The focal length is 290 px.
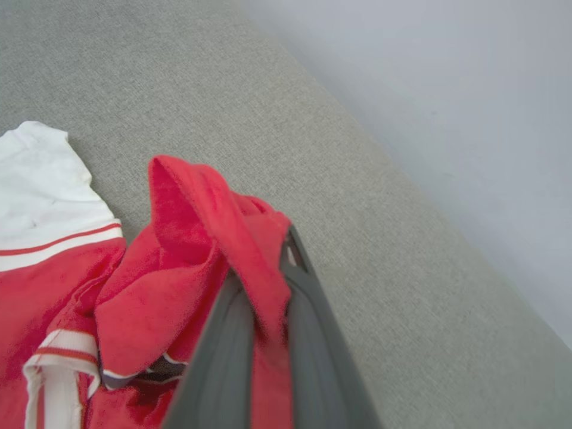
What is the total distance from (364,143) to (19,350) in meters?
0.324

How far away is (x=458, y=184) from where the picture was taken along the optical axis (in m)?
0.455

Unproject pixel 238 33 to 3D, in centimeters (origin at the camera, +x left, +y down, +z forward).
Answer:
(5.3, -20.1, 31.4)

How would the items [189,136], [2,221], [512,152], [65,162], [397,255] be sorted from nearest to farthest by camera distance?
[2,221]
[65,162]
[189,136]
[397,255]
[512,152]

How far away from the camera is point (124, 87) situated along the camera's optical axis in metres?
0.242

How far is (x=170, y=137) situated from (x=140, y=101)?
43 millimetres

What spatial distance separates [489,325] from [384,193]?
0.166m

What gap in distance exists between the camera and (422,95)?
40.7 cm

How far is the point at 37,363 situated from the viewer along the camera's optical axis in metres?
0.120

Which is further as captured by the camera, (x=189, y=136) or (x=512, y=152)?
(x=512, y=152)

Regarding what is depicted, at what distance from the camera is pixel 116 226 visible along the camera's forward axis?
7.28 inches

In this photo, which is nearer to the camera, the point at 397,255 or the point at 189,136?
the point at 189,136

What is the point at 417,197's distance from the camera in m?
0.319

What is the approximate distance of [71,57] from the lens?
0.236m

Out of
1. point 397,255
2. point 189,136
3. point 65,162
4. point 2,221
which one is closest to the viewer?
point 2,221

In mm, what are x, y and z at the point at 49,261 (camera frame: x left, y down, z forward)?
(141, 28, 161)

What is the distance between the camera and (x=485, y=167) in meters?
0.413

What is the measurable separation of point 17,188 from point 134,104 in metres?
0.111

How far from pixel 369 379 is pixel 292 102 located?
0.864ft

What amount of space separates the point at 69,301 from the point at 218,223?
0.425 ft

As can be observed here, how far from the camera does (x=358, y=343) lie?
235 millimetres

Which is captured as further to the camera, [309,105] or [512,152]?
[512,152]

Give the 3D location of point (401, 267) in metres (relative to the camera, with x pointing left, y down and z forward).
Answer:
(-0.106, 0.049, 0.274)
